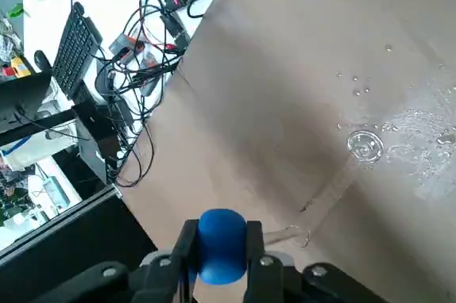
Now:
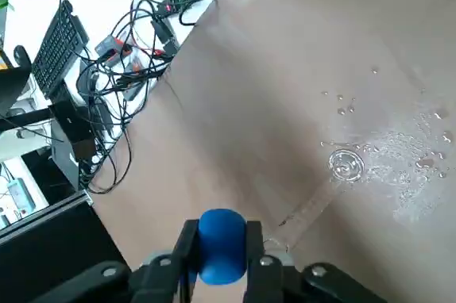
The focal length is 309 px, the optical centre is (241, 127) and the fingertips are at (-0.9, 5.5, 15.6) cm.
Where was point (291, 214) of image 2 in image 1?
[311, 199]
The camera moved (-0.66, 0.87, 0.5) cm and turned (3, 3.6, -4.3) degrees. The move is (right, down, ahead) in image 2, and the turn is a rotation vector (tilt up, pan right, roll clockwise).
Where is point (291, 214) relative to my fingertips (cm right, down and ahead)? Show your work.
Same point in image 1: (311, 199)
Lens distortion: small
Corrected for the turn = (311, 199) rotated by (-3, -3.6, 4.3) degrees = (286, 220)
Parallax in y = 220 − 214 = 6 px, too small to triangulate
Estimated depth ≈ 38.8 cm
Right of the camera = (x − centre x) × depth / focal length = (291 − 241) × 38.8 / 309 = 6.3 cm
Down from the camera = (y − centre y) × depth / focal length = (214 − 127) × 38.8 / 309 = 10.9 cm
From the fingertips = (right, down, depth) − fingertips = (6.3, 10.9, 38.8) − (-0.9, 5.5, 15.6) = (7.2, 5.4, 23.2) cm
Between the fingers? no
